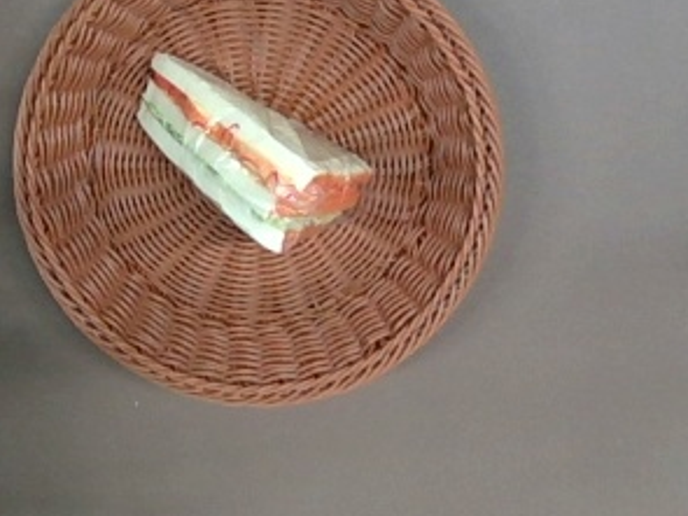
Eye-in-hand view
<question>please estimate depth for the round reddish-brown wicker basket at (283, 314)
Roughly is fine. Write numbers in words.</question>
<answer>Six hundred one millimetres.</answer>
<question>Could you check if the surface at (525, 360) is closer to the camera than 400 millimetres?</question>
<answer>No.</answer>
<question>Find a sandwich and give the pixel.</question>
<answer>(255, 152)</answer>
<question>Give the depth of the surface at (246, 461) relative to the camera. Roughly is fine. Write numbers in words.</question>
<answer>Six hundred forty-six millimetres.</answer>
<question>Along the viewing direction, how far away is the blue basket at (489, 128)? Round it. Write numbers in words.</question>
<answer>Not found.</answer>
